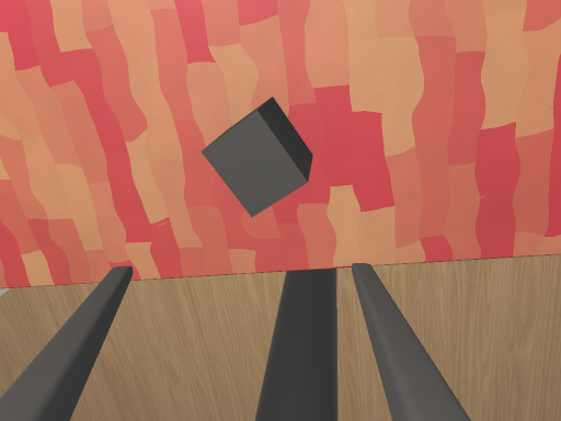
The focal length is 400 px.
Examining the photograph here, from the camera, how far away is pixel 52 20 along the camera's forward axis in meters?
0.28

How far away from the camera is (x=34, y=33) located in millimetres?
287

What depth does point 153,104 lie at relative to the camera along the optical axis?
11.67 inches

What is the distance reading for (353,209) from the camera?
0.31 meters

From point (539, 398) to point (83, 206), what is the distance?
1562 mm

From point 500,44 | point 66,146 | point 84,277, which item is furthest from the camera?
point 84,277

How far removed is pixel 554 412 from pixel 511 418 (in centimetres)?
13.7

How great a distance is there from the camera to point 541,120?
10.54 inches

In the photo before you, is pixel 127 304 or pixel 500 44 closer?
pixel 500 44

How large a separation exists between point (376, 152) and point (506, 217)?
0.11m

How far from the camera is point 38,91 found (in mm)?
304

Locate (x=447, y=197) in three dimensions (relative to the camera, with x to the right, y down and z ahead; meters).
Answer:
(0.123, -0.009, 0.296)

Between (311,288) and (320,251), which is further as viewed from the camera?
(311,288)

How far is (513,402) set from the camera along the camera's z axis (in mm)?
1356

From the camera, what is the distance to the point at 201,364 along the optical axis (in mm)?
1465

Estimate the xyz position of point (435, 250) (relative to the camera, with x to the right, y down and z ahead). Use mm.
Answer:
(121, 31, 314)

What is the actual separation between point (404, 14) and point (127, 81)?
196 millimetres

